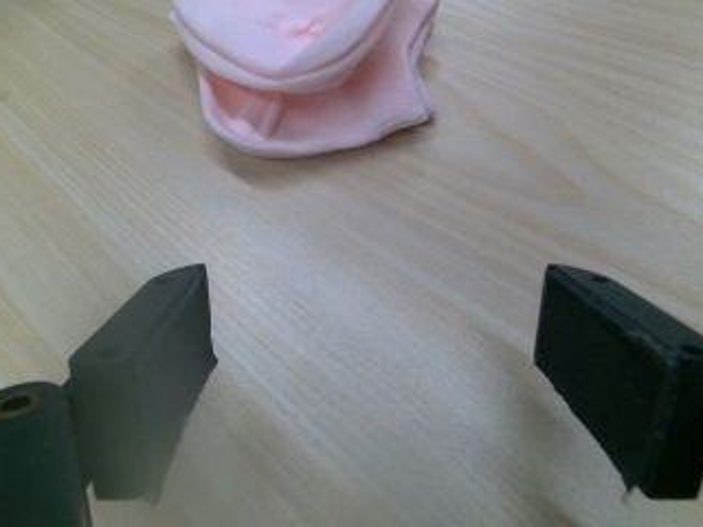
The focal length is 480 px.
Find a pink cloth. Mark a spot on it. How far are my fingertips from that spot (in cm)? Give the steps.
Where the fingertips would meet: at (370, 290), depth ≈ 11.2 cm
Pink cloth: at (313, 86), depth ≈ 14.4 cm
Ahead = object depth − fingertip depth = 14.4 − 11.2 = 3.2 cm
Right of the fingertips ≈ -1.5 cm
Down from the fingertips ≈ -6.0 cm
Distance = √(ahead² + right² + down²) = √(3.2² + (-1.5)² + (-6.0)²) = 7.0 cm
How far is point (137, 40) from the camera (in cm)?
20.7
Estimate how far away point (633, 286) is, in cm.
12.5
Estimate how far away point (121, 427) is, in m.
0.06
